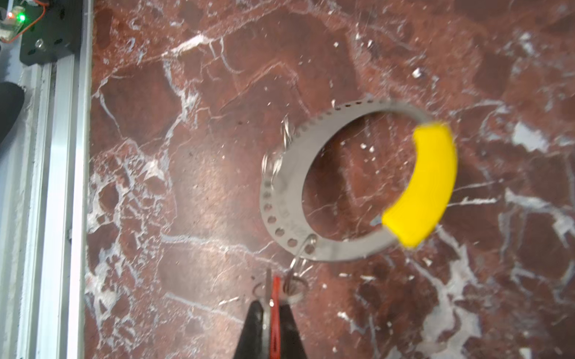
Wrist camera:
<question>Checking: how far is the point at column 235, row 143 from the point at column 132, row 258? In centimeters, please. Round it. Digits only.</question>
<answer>12</answer>
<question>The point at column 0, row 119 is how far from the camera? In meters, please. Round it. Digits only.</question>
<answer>0.22</answer>
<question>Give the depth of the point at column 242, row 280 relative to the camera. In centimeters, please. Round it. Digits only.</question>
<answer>17</answer>
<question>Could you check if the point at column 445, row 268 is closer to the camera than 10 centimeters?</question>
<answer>no</answer>
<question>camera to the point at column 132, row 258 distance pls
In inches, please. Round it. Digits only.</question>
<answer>7</answer>
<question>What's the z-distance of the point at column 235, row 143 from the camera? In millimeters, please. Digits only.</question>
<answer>198</answer>
